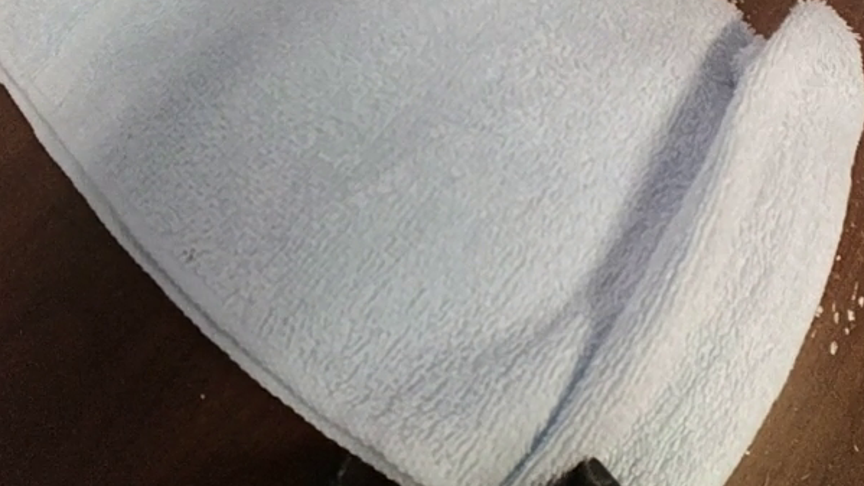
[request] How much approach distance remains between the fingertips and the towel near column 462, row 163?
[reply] 4.2cm
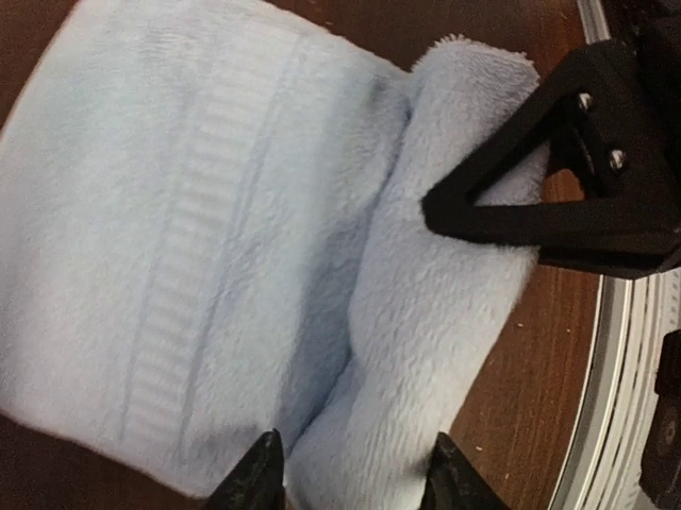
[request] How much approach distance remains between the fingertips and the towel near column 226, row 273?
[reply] 4.1cm
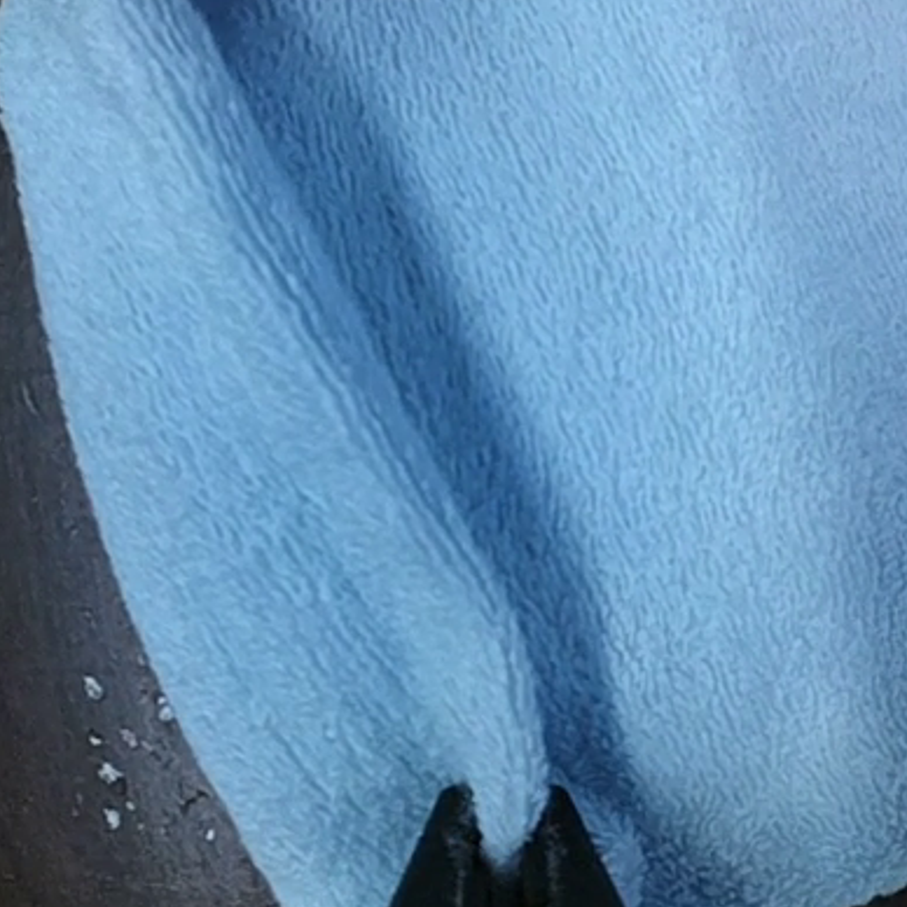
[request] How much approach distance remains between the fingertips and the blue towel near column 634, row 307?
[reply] 3.9cm
